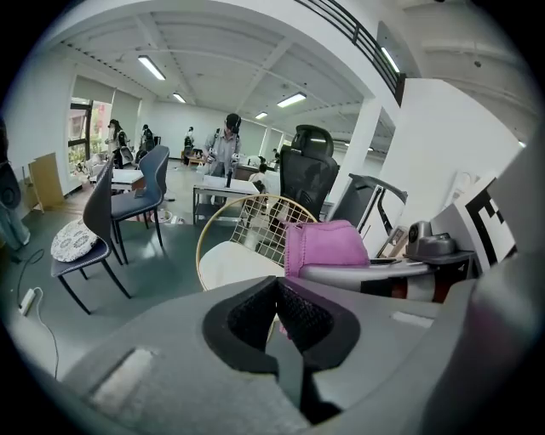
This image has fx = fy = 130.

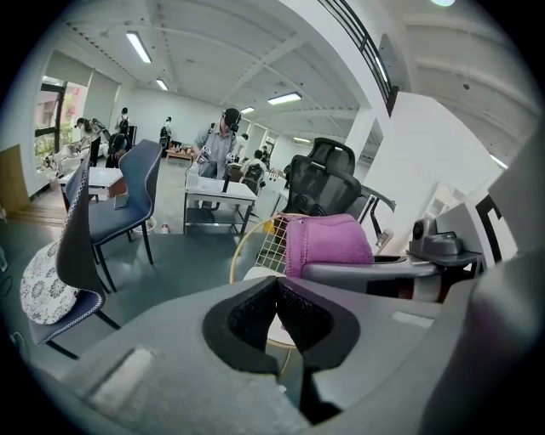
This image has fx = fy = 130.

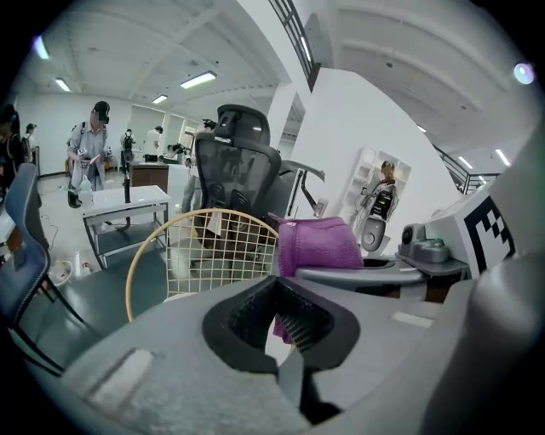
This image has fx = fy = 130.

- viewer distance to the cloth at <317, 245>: 0.4 ft.
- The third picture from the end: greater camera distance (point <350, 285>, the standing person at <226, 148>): The standing person at <226, 148>.
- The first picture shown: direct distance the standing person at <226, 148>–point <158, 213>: 3.8 ft.
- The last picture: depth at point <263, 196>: 2.0 ft.
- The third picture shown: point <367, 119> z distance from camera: 5.8 ft.
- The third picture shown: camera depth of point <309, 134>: 7.6 ft.
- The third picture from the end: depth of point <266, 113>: 12.3 ft.
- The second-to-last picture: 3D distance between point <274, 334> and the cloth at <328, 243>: 1.4 ft.
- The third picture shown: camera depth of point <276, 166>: 1.6 ft.
